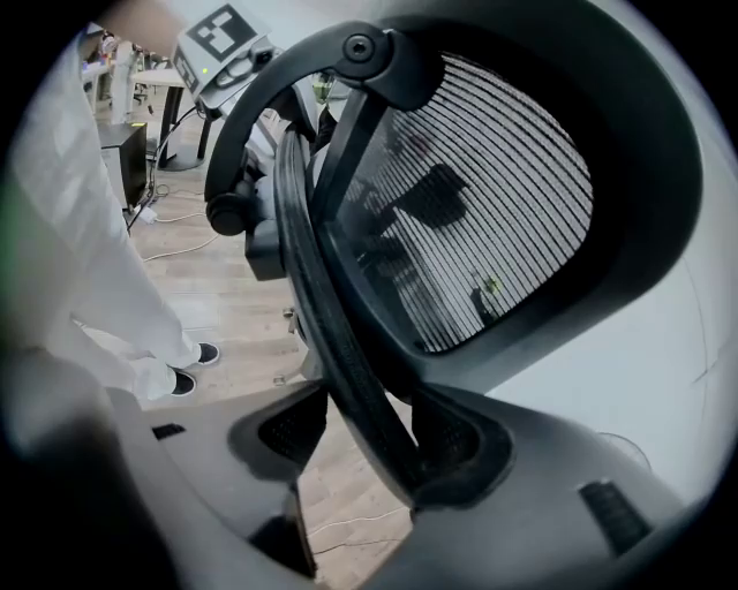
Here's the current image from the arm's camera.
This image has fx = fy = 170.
Estimate the real-world distance between the point at (234, 309) and the point at (241, 318). Answer in a sentence. The point at (234, 309) and the point at (241, 318) sit about 6.3 cm from each other.
I'd like to know which is nearer the camera: the point at (241, 318) or the point at (377, 417). Answer in a sentence. Measured from the camera, the closer of the point at (241, 318) and the point at (377, 417) is the point at (377, 417).
How much farther off is the point at (276, 371) than the point at (323, 361)? Answer in a sentence. The front-to-back separation from the point at (323, 361) back to the point at (276, 371) is 68.7 cm.
What's the range from the camera to the point at (221, 275)? Answer in a sentence. From the look of it, the point at (221, 275) is 80.8 cm from the camera.
How far is the point at (246, 338) from me, looking through this camera? Answer in a sentence. Looking through the camera, the point at (246, 338) is about 75.9 cm away.
